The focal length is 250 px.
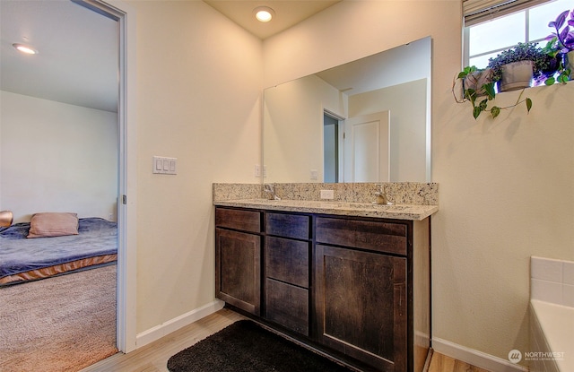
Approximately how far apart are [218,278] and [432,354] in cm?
155

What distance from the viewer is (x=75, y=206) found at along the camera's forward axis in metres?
4.48

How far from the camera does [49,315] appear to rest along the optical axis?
2.00m

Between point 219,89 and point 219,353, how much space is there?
75.6 inches

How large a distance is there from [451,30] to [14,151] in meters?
5.74

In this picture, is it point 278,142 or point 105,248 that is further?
point 105,248

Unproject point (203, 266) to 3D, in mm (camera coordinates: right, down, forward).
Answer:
(-661, 636, 1973)

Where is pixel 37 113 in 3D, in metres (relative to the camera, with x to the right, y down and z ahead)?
(-4.12, -1.20, 4.13)

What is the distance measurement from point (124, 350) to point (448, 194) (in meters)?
2.18

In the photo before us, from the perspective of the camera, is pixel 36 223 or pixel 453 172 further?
pixel 36 223

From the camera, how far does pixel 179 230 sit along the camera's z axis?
5.97ft

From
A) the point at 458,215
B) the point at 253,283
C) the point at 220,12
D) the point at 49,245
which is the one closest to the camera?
the point at 458,215

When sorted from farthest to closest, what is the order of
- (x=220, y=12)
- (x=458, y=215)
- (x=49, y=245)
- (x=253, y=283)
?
1. (x=49, y=245)
2. (x=220, y=12)
3. (x=253, y=283)
4. (x=458, y=215)

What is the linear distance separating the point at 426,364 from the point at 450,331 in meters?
0.26

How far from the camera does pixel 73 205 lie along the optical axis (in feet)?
14.6

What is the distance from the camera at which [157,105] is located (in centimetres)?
170

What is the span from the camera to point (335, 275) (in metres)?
1.38

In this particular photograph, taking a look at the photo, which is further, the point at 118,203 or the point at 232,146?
the point at 232,146

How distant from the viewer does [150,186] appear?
165 centimetres

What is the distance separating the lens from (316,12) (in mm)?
2100

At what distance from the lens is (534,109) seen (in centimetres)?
127

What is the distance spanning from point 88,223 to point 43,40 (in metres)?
3.00

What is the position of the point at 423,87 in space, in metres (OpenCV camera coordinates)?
(0.87, -0.63, 1.60)
